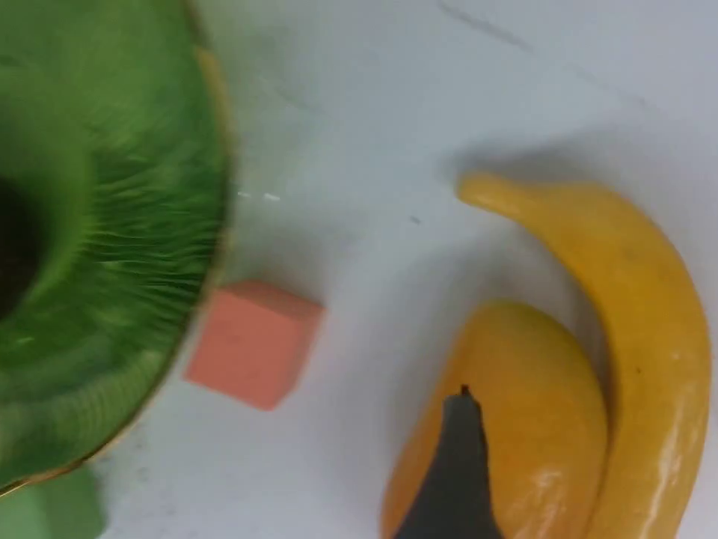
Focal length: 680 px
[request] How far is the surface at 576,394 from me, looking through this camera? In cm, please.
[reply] ~22.0 cm
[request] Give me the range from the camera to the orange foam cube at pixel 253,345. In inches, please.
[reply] ~9.8 in
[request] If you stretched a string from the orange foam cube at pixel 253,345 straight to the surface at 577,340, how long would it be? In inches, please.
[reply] ~4.6 in
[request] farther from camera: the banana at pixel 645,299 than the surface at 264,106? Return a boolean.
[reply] false
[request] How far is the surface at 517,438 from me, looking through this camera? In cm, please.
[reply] ~21.9 cm
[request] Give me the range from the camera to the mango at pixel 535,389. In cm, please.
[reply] ~22.0 cm
